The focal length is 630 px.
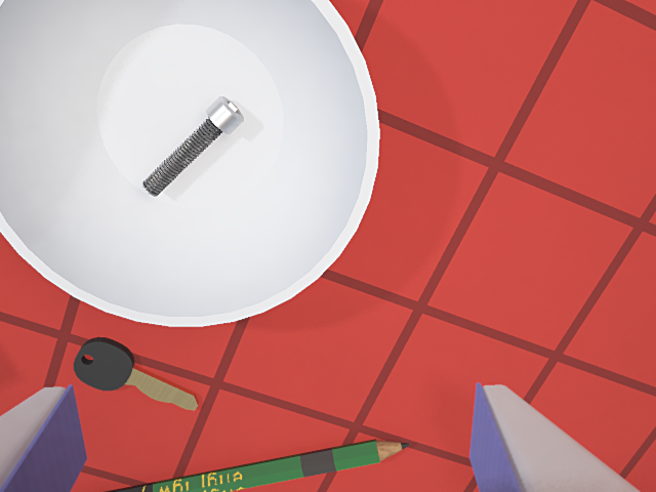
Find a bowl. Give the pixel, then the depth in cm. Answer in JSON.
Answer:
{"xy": [127, 107], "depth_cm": 17.7}

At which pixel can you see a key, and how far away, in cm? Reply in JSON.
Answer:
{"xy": [123, 371], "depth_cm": 21.3}

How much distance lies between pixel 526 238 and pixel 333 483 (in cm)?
11.8

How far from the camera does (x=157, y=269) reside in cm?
18.2

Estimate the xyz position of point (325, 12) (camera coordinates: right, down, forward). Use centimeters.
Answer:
(-0.1, -5.3, 14.3)

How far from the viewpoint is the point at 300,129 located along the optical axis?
179 mm

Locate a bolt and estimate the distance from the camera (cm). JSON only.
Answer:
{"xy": [195, 145], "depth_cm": 17.6}

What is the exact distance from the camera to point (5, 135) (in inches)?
6.31

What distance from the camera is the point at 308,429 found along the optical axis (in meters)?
0.230

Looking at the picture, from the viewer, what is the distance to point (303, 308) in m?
0.210

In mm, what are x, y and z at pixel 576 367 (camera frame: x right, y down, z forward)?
(88, 43, 224)

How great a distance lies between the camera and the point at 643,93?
0.186 metres

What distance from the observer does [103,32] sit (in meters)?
0.166

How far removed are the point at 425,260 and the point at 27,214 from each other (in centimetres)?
11.9

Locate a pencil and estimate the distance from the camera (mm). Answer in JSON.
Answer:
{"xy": [277, 468], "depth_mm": 227}

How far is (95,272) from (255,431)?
3.55 inches

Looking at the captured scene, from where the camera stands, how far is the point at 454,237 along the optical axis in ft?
0.663

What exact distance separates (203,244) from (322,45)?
6.8 cm
